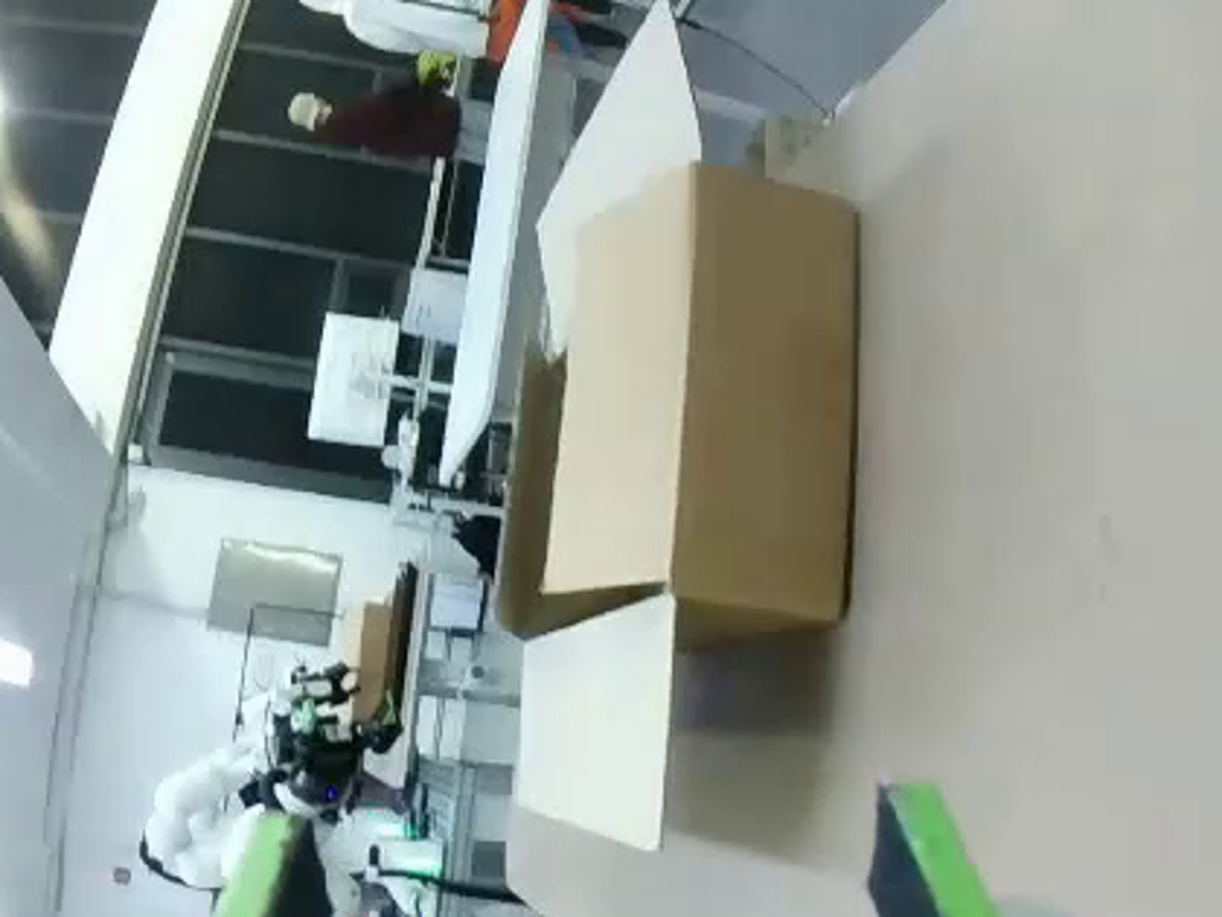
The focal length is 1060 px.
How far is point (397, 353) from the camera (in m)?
4.809
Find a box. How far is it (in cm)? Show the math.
Location: (679, 470)
Edges: (642, 845), (720, 171)
Size in pixels = √((720 − 642)² + (845 − 171)²) = 678 px
Actual size ≈ 36.5 cm
Distance from the camera = focal length × actual size / size in pixels = 1060 × 36.5 / 678 = 57.1 cm
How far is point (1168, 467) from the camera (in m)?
0.332
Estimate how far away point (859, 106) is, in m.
0.615
